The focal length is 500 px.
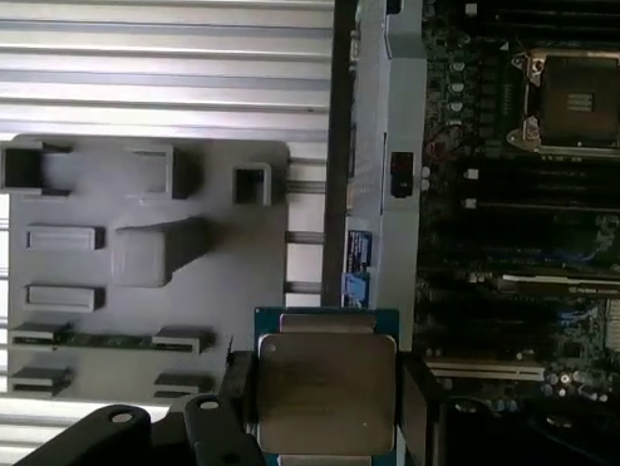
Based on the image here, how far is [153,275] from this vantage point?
24.4cm

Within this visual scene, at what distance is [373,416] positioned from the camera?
0.16 meters

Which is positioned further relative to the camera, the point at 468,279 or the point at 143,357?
the point at 143,357

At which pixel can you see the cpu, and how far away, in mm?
(326,396), 156 mm

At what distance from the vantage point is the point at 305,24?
37.7 cm

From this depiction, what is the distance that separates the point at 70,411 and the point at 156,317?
0.360ft

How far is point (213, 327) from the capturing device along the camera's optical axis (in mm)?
388

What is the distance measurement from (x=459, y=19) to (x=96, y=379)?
0.39 metres

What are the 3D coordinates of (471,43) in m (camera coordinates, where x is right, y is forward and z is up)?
(0.117, 0.360, 0.138)

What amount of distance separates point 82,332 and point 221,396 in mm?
306

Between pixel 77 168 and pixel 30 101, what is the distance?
0.223ft

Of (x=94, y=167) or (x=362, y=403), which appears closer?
(x=362, y=403)

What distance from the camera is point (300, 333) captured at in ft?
0.51

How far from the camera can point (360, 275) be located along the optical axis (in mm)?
251

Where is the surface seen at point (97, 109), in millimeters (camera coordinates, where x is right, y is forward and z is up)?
(-168, 380, 97)

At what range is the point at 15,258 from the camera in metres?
0.38

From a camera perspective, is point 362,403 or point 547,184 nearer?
point 362,403

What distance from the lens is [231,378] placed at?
0.14m
